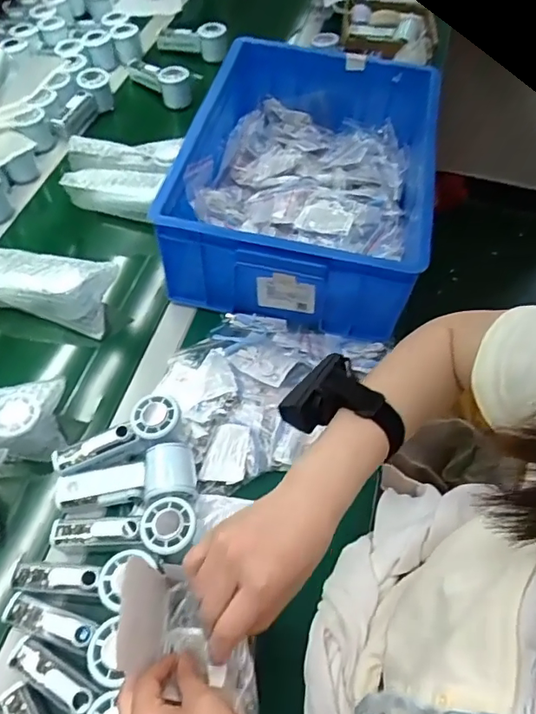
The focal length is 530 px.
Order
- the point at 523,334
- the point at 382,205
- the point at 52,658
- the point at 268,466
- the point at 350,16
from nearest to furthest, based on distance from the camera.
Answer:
the point at 523,334 < the point at 52,658 < the point at 268,466 < the point at 382,205 < the point at 350,16

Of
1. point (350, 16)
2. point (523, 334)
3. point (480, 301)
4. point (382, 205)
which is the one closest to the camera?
point (523, 334)

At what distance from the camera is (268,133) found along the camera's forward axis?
89.1 centimetres

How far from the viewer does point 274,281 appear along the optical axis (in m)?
0.71

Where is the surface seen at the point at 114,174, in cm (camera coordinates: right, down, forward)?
(-24.0, -28.6, 83.5)

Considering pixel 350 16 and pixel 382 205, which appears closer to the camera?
pixel 382 205

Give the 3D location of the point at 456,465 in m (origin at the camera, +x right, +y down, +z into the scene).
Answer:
(0.363, 0.210, 1.028)

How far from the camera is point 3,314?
78.2 centimetres

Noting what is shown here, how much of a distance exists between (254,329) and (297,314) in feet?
0.22

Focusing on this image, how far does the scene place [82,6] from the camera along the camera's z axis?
3.880ft

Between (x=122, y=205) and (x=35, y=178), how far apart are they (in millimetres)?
195

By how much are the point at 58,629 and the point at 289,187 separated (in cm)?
63.3

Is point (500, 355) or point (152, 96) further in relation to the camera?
point (152, 96)

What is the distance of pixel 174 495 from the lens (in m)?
0.58

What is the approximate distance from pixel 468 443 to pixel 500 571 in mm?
778

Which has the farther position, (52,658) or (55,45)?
(55,45)

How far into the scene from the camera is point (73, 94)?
996 mm

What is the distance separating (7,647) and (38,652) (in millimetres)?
45

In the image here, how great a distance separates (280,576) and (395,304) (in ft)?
1.50

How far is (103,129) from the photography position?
3.495ft

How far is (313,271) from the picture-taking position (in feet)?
2.14

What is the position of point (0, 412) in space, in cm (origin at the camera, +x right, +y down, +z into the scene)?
(-30.9, 6.4, 61.7)

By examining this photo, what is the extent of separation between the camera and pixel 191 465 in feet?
2.01
